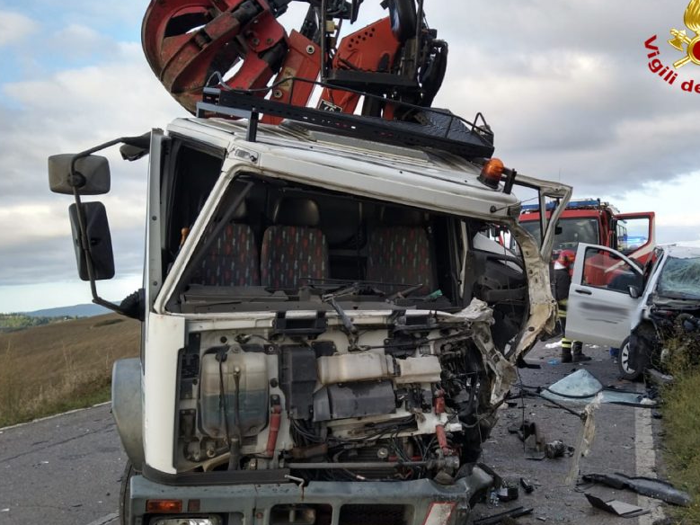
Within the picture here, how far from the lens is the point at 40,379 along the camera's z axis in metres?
11.7

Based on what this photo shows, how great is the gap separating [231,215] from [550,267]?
2324 mm

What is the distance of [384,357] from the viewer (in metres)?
3.60

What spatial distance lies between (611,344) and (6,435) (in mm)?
7885

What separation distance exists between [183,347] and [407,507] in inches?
52.7

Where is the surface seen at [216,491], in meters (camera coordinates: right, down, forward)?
(-0.62, 1.06, 3.29)

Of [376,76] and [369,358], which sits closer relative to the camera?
[369,358]

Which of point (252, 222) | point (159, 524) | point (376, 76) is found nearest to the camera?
point (159, 524)

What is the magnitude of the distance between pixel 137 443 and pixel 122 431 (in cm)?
12

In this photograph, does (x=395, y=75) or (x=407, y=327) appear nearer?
(x=407, y=327)

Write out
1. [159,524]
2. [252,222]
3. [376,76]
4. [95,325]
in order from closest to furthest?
[159,524] < [252,222] < [376,76] < [95,325]

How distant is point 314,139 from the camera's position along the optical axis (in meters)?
4.29

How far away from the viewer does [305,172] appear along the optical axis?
3441 mm

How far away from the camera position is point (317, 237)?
14.8ft

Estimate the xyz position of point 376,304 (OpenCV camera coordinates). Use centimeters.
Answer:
(14, 23, 386)

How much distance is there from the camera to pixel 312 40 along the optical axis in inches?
248

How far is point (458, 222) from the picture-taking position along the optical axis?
4.83 metres

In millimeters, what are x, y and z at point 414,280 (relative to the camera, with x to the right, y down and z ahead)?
(442, 119, 4781)

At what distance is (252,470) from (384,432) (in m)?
0.70

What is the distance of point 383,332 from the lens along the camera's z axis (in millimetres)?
3698

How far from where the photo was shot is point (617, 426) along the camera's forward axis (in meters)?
7.33

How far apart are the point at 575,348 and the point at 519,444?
5990mm

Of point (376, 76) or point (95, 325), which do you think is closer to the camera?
point (376, 76)
